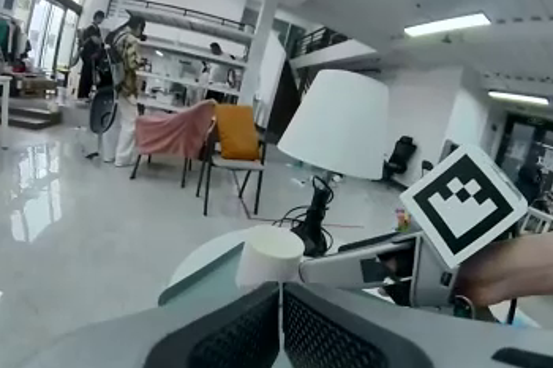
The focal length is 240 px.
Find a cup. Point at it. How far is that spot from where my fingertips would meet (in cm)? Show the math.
Where the fingertips would meet: at (295, 277), depth ≈ 11.0 cm
Cup: at (269, 258), depth ≈ 28.4 cm
Ahead = object depth - fingertip depth = 28.4 - 11.0 = 17.4 cm
Right of the fingertips ≈ -2.0 cm
Down from the fingertips ≈ 5.9 cm
Straight-line distance = sqrt(ahead^2 + right^2 + down^2) = sqrt(17.4^2 + (-2.0)^2 + 5.9^2) = 18.5 cm
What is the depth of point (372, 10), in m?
3.152
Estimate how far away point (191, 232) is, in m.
1.528
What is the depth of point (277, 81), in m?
5.438
